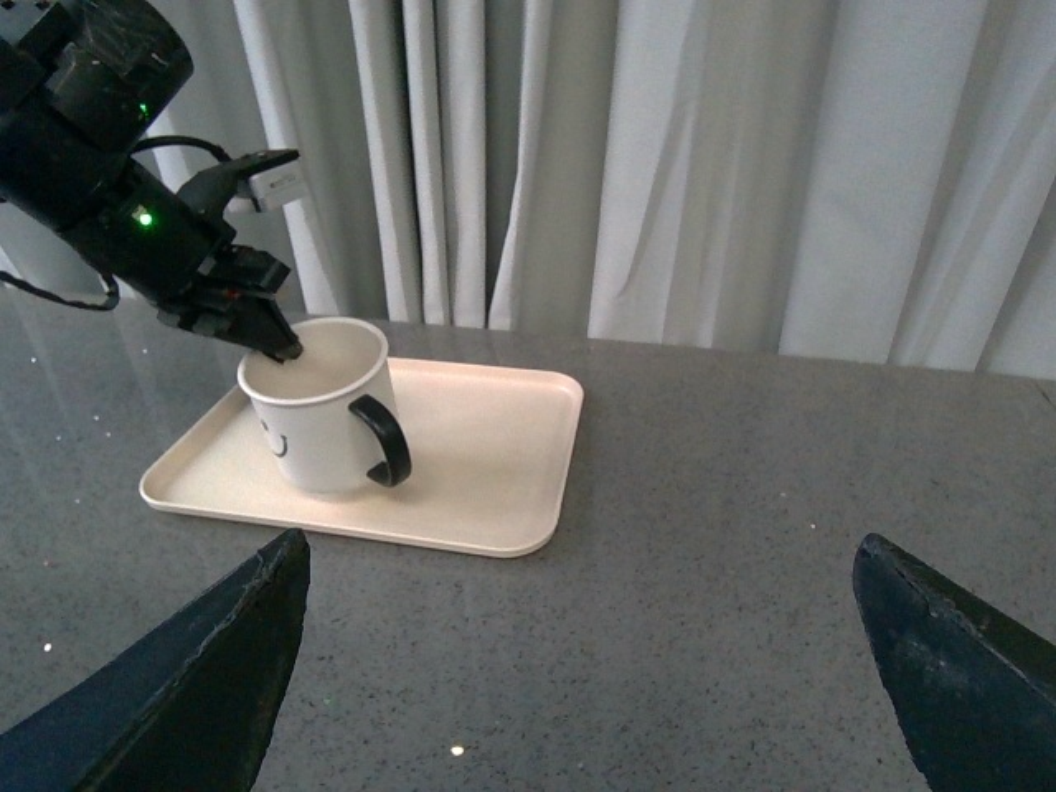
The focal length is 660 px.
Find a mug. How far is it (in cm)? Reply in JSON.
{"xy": [324, 405], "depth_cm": 40.5}
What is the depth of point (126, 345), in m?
0.688
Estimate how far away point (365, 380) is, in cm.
41.2
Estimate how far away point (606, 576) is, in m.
0.410
